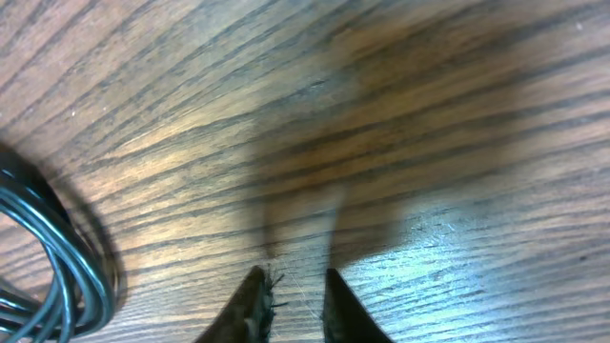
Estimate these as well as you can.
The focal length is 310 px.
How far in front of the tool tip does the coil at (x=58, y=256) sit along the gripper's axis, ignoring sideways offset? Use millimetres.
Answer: 21 mm.
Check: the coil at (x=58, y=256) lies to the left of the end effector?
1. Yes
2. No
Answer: 1
